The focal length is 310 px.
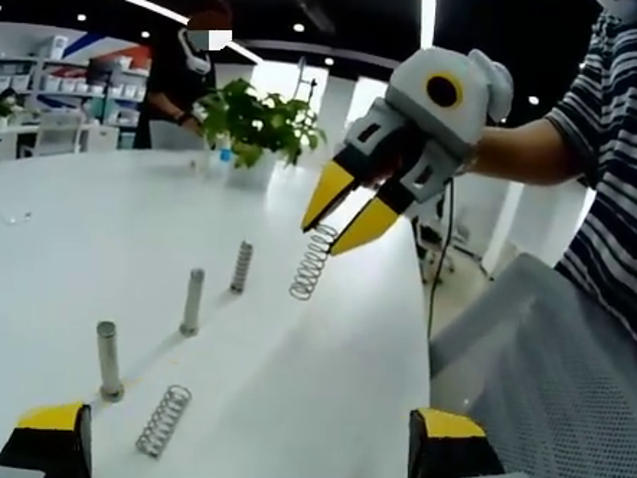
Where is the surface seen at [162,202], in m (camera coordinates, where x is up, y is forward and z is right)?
(0.078, 0.541, -0.302)

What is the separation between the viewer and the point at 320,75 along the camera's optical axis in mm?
4822

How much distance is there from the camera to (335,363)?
26.1 cm

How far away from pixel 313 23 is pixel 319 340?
478.3 cm

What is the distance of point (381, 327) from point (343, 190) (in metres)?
0.215

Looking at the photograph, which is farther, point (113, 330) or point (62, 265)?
point (62, 265)

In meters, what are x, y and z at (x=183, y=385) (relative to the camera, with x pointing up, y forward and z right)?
(-0.102, 0.180, -0.091)

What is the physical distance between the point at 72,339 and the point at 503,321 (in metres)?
0.421

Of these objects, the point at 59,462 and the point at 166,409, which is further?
the point at 166,409

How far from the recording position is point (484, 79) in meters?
0.176

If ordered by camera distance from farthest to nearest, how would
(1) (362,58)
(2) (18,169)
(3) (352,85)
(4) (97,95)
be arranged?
(3) (352,85) → (1) (362,58) → (4) (97,95) → (2) (18,169)

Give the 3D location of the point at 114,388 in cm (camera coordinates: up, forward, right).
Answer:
(-9.2, 14.1, -12.3)

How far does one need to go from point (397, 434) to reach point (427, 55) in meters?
0.276

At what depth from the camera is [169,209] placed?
1.667ft

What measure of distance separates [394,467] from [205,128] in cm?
95.2

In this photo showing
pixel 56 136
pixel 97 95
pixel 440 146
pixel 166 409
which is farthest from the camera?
pixel 97 95

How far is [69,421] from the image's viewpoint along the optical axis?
0.059 m

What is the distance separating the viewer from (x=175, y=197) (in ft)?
1.935

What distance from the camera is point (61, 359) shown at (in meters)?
0.147

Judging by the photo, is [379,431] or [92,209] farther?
[92,209]

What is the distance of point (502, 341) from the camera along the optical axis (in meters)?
0.280

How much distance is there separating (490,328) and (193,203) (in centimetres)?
55.9

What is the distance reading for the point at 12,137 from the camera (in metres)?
1.401
